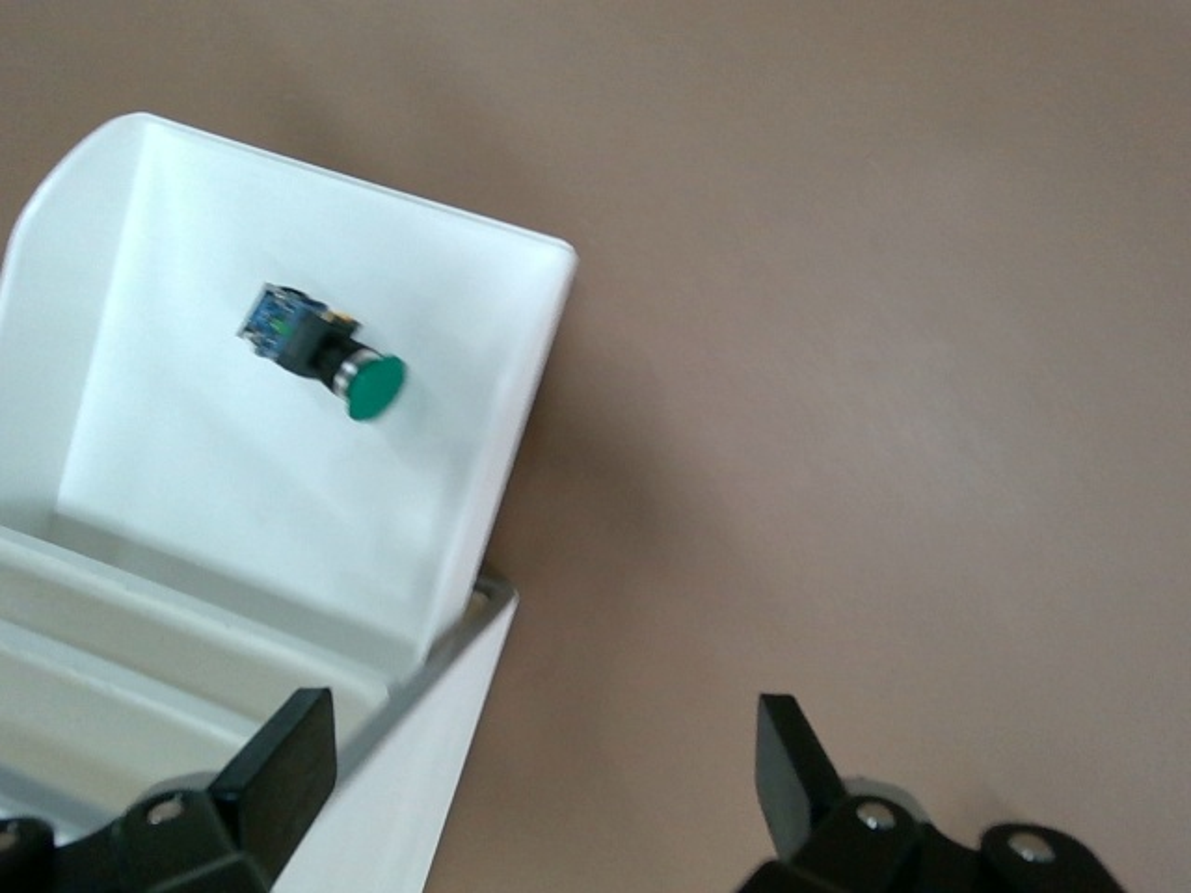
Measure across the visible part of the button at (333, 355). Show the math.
Real size ≈ 8.5 cm
Edge pixels: (255, 303), (396, 397)
Size in pixels = sqrt((396 - 255)^2 + (397 - 303)^2) = 169 px
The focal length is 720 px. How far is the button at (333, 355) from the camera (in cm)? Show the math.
Distance = focal length * real size / size in pixels = 720 * 8.5 / 169 = 36.2 cm
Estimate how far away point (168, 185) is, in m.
0.393
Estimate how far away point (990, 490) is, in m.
0.403
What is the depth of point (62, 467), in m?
0.409
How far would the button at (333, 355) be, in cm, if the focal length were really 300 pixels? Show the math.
Distance = focal length * real size / size in pixels = 300 * 8.5 / 169 = 15.1 cm
